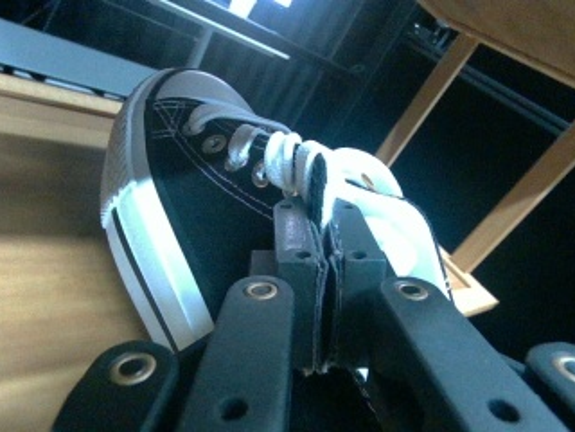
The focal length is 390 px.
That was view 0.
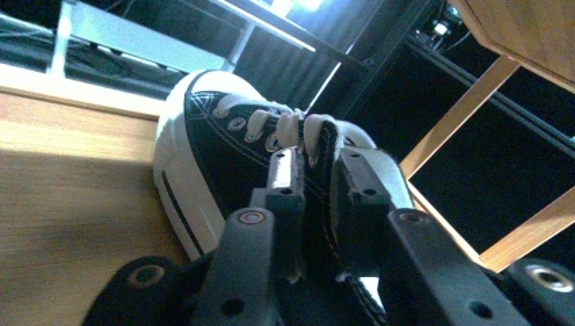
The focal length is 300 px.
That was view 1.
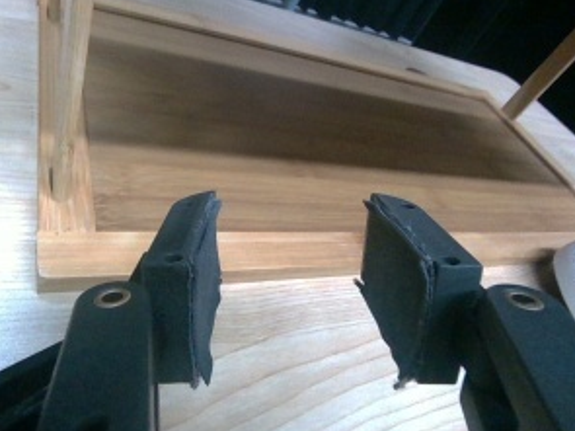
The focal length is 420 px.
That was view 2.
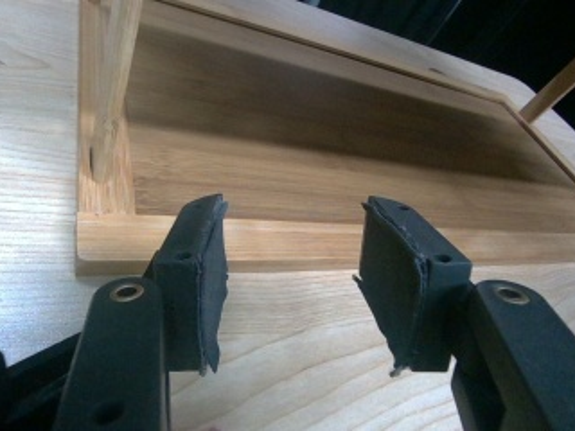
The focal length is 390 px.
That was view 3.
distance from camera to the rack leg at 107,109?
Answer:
Roughly 12.2 cm
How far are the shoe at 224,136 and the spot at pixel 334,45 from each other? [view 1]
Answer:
Roughly 135.8 cm
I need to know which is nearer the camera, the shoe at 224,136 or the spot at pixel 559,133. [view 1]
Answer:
The shoe at 224,136
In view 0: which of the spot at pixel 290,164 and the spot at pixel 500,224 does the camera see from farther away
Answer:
The spot at pixel 500,224
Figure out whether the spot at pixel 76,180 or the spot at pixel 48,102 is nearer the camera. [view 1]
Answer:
The spot at pixel 76,180
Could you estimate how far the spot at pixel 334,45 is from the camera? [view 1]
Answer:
Roughly 136.8 cm
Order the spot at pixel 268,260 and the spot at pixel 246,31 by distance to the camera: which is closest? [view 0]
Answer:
The spot at pixel 268,260
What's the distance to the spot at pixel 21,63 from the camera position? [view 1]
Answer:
Roughly 130.2 cm
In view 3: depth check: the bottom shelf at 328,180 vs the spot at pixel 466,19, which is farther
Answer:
The spot at pixel 466,19
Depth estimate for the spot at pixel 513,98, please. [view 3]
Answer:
Roughly 52.6 cm
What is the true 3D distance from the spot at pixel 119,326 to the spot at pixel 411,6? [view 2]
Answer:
Roughly 252.8 cm
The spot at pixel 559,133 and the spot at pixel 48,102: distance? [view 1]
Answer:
Roughly 120.7 cm
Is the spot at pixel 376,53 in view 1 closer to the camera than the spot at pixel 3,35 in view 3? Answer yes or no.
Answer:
No
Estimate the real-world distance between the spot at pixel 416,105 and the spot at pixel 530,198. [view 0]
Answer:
Roughly 14.2 cm
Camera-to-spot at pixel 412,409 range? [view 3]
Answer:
Roughly 15.7 cm
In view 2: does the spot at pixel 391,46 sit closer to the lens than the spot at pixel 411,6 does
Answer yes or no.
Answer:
Yes
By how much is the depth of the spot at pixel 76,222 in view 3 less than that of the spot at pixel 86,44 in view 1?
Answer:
147.2 cm
